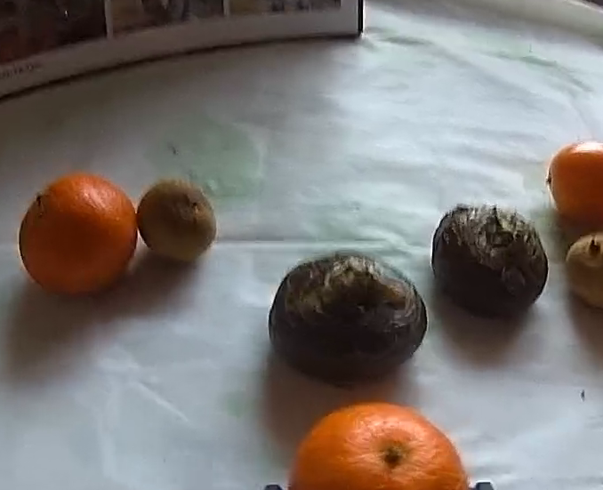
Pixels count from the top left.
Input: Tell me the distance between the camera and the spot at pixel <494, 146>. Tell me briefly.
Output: 240 mm or so.
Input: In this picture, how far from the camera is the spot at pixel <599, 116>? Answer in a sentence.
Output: It's roughly 279 mm from the lens.
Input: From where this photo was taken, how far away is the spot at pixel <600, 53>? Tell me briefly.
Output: 360 mm, roughly.
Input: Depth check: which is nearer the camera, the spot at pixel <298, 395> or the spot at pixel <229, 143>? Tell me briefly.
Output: The spot at pixel <298, 395>, it seems.
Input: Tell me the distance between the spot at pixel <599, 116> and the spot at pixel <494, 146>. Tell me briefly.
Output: Estimated: 95 mm.
